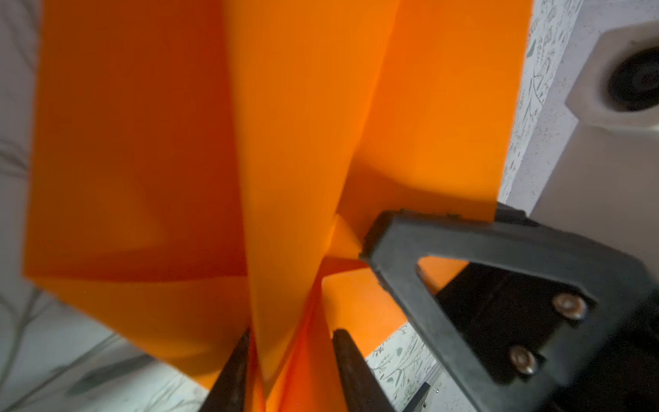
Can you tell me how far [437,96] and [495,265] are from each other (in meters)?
0.050

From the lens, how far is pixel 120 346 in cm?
6.9

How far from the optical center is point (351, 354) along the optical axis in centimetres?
8.0

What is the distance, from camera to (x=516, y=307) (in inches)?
3.93

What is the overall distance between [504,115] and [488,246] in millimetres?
40

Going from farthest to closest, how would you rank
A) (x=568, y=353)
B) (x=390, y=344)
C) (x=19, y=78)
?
1. (x=390, y=344)
2. (x=568, y=353)
3. (x=19, y=78)

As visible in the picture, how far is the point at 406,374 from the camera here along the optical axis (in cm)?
39.5

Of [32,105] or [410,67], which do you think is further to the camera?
[410,67]

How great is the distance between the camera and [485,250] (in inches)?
3.27

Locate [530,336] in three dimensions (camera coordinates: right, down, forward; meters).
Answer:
(0.064, 0.039, 0.095)

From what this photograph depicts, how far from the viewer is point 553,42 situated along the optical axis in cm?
42.6

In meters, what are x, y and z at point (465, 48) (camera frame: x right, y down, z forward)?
(0.038, -0.043, 0.079)

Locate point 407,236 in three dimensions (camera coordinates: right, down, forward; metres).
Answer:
(0.021, 0.008, 0.078)

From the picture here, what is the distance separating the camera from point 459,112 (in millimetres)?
82

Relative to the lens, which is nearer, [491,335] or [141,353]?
[141,353]

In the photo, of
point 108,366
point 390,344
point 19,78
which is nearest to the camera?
point 19,78

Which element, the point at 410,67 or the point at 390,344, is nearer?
the point at 410,67

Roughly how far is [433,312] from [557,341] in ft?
0.131

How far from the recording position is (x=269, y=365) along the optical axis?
0.093 m

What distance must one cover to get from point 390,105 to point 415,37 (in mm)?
19

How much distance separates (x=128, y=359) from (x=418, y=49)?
12.0 cm

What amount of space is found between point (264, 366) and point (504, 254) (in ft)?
0.277

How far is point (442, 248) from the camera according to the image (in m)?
0.081
